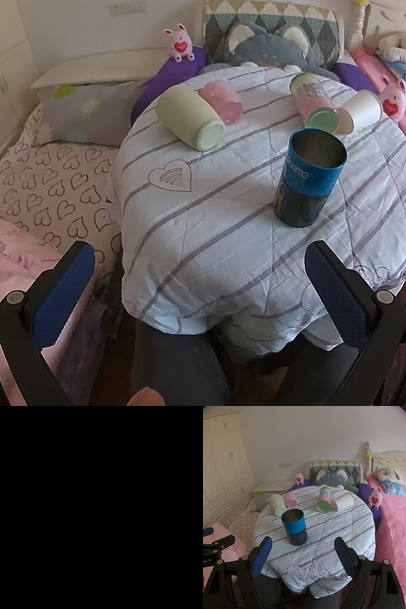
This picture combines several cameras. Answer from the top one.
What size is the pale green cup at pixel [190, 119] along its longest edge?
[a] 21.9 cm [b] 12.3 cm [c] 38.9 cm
b
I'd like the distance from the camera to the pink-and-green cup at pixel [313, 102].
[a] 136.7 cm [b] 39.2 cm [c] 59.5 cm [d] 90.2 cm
b
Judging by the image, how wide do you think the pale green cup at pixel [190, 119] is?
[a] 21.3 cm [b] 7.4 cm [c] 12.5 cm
b
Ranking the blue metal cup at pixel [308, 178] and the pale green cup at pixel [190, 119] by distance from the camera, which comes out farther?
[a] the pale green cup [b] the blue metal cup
a
